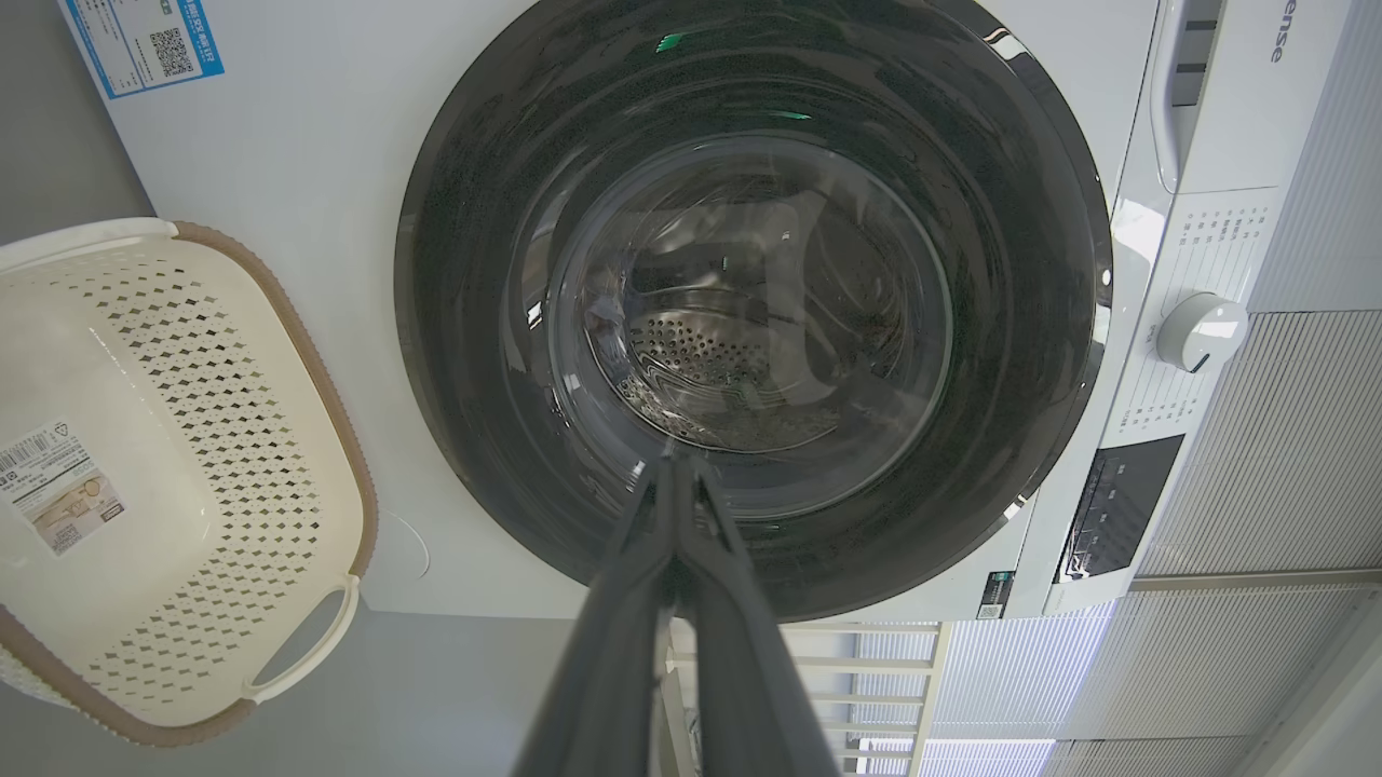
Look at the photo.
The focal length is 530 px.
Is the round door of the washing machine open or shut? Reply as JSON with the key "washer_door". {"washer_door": "shut"}
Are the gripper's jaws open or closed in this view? Closed, or nearly so
The white knob @ [1201, 332]: how wide? Answer in a sentence. The width across the white knob @ [1201, 332] works out to 48 mm.
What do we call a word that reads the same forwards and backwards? A palindrome
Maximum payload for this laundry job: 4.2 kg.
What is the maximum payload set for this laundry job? The maximum payload is 4.2 kg.
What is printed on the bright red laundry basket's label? The basket is cream with brown trim, not red.
